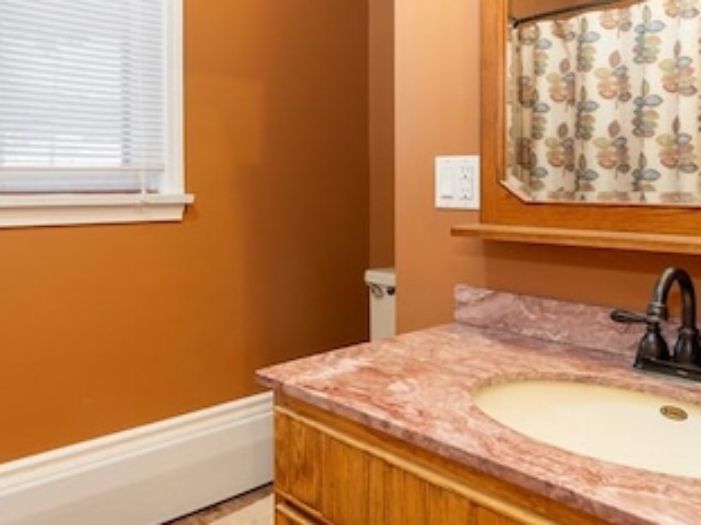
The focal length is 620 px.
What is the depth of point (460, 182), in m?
1.500
